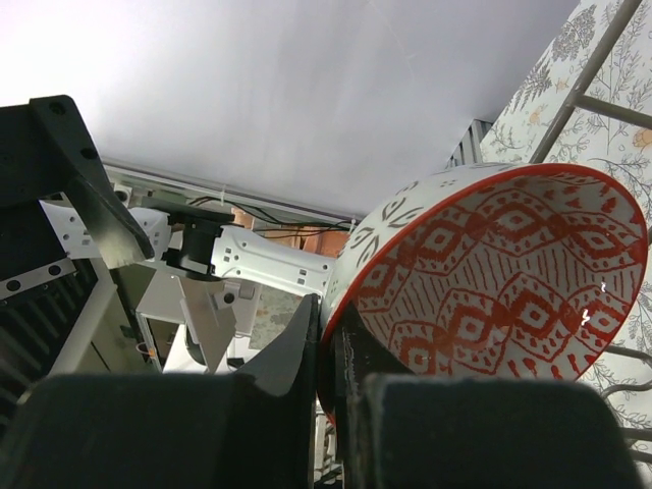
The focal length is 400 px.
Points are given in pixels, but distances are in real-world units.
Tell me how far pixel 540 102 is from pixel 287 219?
0.49 metres

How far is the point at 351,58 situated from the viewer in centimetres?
54.6

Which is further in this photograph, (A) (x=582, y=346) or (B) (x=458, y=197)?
(A) (x=582, y=346)

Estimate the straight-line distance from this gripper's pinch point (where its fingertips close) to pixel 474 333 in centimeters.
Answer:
7.3

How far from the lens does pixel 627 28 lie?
34.1 centimetres

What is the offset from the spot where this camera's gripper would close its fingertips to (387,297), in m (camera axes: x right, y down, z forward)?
(0.025, 0.002, 0.016)

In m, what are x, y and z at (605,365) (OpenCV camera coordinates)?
(0.201, 0.085, 0.287)

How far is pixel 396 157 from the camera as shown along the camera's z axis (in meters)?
0.68

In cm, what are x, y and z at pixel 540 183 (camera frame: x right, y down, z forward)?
(7.5, -2.3, 14.1)

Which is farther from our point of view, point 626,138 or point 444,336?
point 626,138

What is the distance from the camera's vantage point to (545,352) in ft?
0.56

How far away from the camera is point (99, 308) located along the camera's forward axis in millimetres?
3955

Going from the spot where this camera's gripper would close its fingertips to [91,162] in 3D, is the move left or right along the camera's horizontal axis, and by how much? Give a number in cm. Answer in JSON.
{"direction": "left", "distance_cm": 12.8}

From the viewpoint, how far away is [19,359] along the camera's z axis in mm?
3201

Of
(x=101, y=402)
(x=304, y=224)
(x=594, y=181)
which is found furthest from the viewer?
(x=304, y=224)

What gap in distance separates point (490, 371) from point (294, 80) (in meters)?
0.52

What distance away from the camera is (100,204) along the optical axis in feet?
0.64

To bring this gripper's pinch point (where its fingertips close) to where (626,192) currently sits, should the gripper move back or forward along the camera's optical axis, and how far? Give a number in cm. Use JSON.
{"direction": "back", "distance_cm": 2.0}

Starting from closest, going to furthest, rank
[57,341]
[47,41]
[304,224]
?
[47,41] < [304,224] < [57,341]

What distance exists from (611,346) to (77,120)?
1.245 feet

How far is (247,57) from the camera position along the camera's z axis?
0.56 meters

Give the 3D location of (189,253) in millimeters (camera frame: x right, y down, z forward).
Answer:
(-176, 5, 502)

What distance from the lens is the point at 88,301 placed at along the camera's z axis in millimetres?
3981

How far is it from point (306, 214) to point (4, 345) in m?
3.46

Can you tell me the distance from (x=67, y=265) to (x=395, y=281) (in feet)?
0.64

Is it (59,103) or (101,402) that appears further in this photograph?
(59,103)

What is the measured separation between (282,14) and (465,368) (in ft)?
1.66
